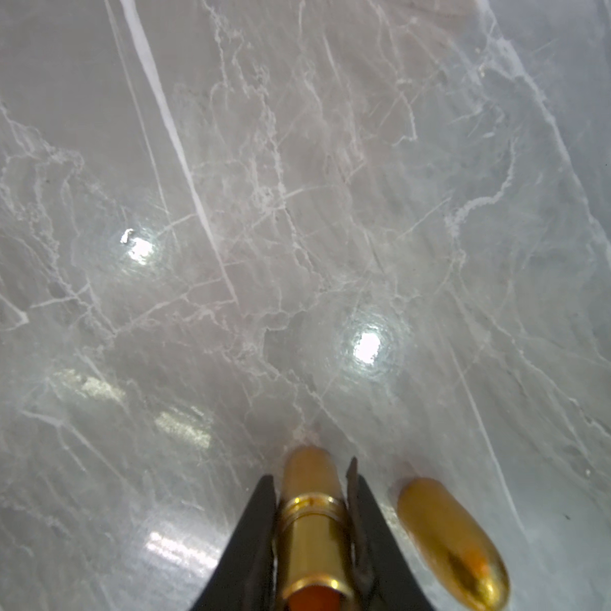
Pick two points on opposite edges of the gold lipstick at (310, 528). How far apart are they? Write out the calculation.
True span ≈ 1.7 cm
Edges: (276, 528), (350, 528)
Span in the image = 350 - 276 = 74 px
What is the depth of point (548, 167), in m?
0.13
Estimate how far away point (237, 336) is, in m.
0.12
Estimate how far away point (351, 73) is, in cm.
12.8
